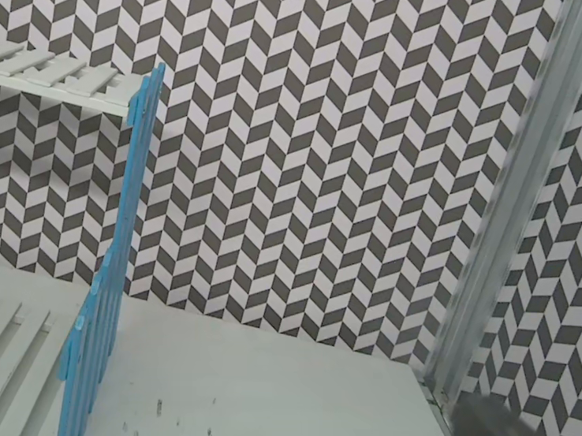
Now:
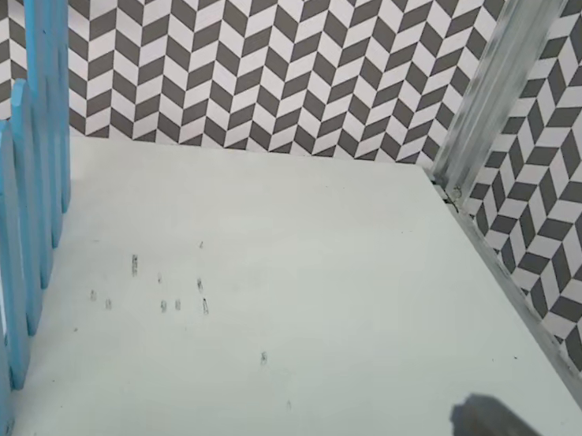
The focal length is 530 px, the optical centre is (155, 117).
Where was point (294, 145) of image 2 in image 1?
[301, 330]
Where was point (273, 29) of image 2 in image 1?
[287, 231]
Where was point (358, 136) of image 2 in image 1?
[356, 330]
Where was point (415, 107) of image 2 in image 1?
[405, 312]
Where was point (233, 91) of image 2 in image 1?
[252, 276]
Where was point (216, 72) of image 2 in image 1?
[240, 259]
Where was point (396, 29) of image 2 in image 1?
[386, 244]
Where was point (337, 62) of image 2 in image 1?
[338, 264]
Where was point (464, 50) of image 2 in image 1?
[444, 269]
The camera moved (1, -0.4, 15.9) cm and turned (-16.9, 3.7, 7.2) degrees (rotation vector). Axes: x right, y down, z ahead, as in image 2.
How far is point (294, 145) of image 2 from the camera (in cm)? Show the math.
In image 1: (301, 330)
Lens distortion: small, but non-square pixels can throw off triangulation
Estimated depth ≈ 57.8 cm
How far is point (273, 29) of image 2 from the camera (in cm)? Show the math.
In image 1: (287, 231)
Lens distortion: small, but non-square pixels can throw off triangulation
Estimated depth ≈ 51.1 cm
